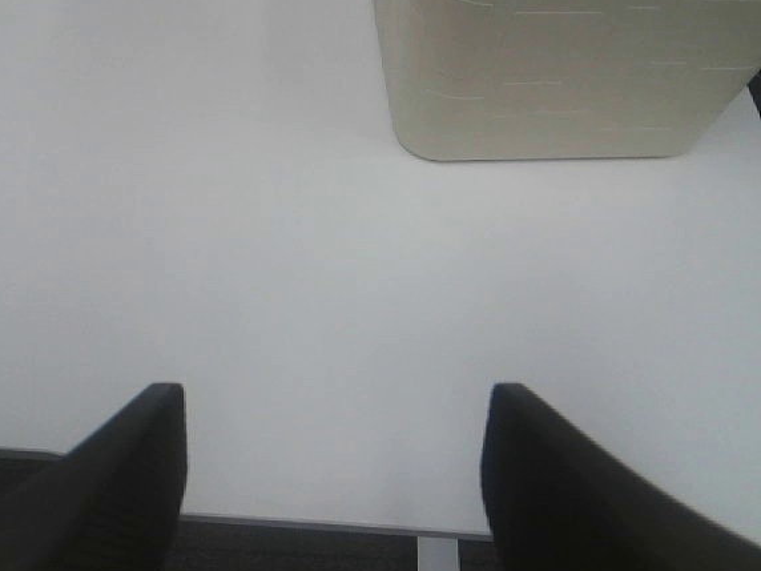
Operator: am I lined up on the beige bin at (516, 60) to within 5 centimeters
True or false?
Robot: False
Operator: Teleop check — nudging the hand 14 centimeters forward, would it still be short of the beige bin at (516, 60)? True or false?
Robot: True
